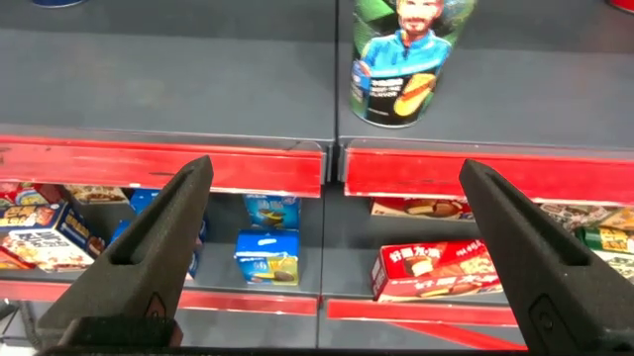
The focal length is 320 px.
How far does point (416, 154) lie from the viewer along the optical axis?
0.797 ft

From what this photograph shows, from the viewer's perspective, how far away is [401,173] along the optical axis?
250 millimetres

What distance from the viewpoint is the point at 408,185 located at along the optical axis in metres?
0.254

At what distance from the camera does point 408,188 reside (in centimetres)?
25.5
